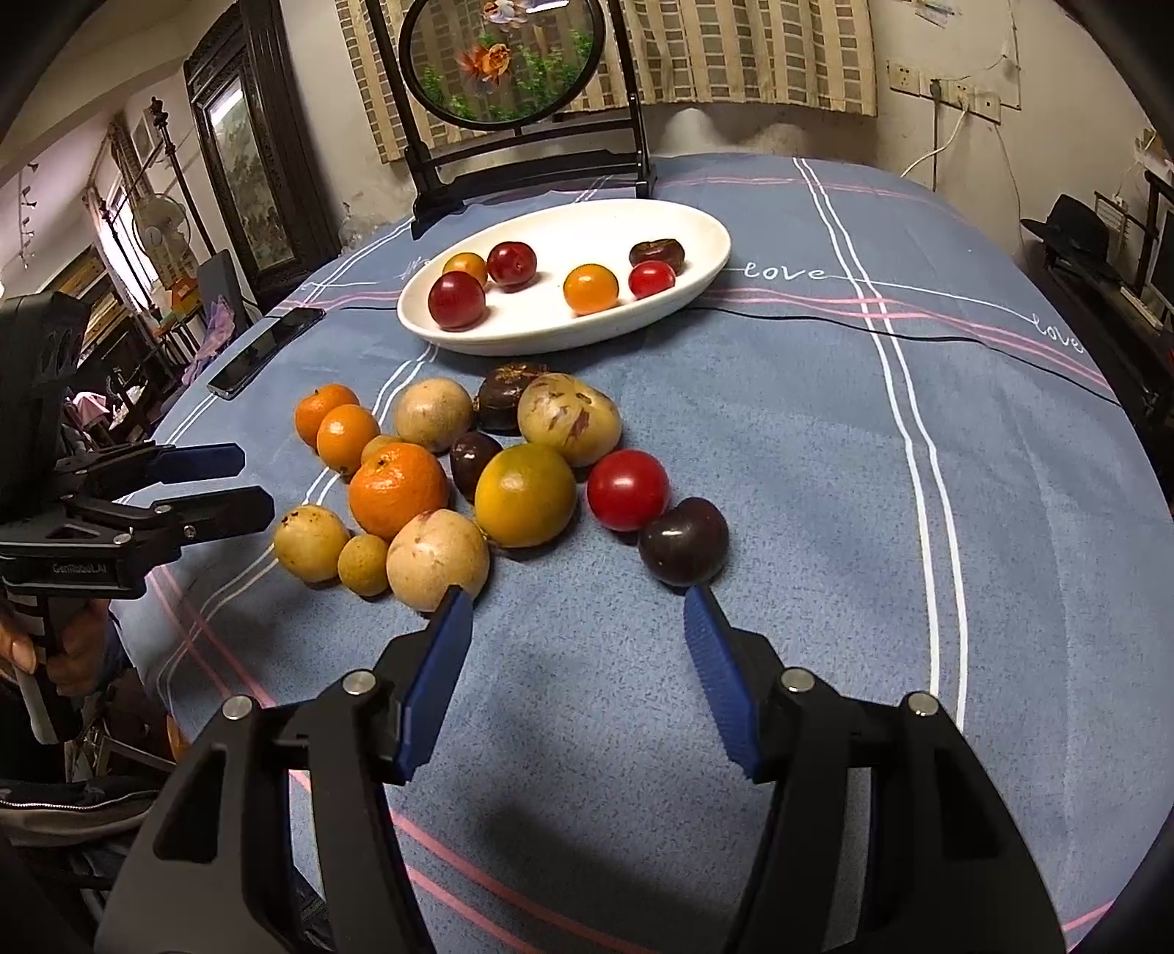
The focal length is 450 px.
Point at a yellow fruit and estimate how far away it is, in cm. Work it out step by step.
Pixel: (527, 494)
Edge pixels: (475, 495), (577, 495)
Span in the image = 577 − 475 = 102 px
Real span ≈ 3.9 cm
Distance = focal length × real span ÷ span in the image = 450 × 3.9 ÷ 102 = 17.2 cm
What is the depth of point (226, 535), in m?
0.133
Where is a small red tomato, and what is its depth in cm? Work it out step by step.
Pixel: (629, 481)
Edge pixels: (592, 512), (661, 466)
Span in the image = √((661 − 592)² + (512 − 466)²) = 83 px
Real span ≈ 3.0 cm
Distance = focal length × real span ÷ span in the image = 450 × 3.0 ÷ 83 = 16.3 cm
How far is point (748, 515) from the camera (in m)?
0.167
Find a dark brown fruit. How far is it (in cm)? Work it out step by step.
Pixel: (687, 541)
Edge pixels: (649, 570), (725, 520)
Span in the image = √((725 − 649)² + (570 − 520)²) = 91 px
Real span ≈ 3.1 cm
Distance = focal length × real span ÷ span in the image = 450 × 3.1 ÷ 91 = 15.3 cm
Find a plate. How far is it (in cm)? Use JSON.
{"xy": [646, 220], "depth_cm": 36.2}
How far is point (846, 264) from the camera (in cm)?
28.1
